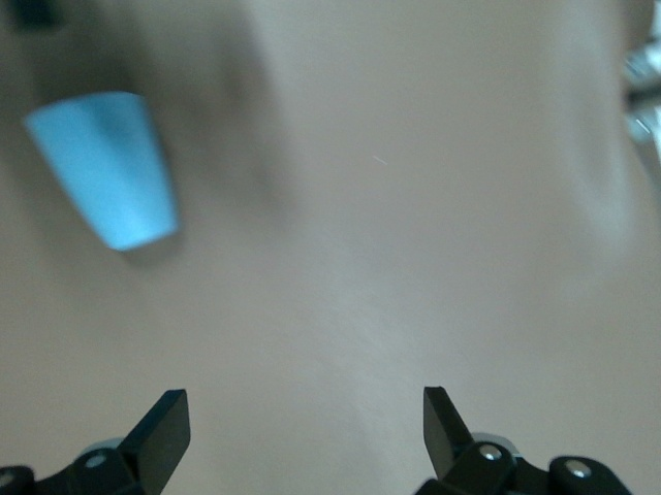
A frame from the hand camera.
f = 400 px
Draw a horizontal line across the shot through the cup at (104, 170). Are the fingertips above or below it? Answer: Below
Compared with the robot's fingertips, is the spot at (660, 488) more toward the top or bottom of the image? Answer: Bottom
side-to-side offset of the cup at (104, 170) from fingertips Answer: Left 14.9 centimetres
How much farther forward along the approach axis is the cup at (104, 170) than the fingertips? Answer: About 13.0 centimetres
